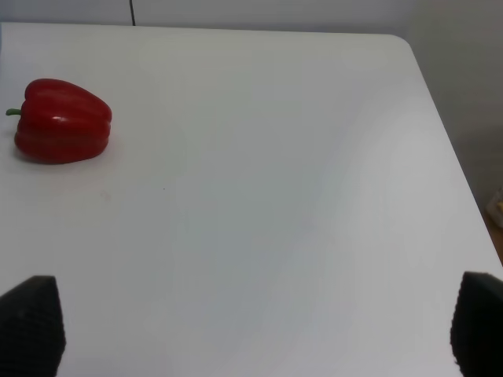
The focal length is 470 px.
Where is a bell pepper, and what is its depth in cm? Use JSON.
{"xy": [64, 121], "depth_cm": 45.5}
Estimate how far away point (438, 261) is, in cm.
45.0
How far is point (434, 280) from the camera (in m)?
0.437
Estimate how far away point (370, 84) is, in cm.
61.9
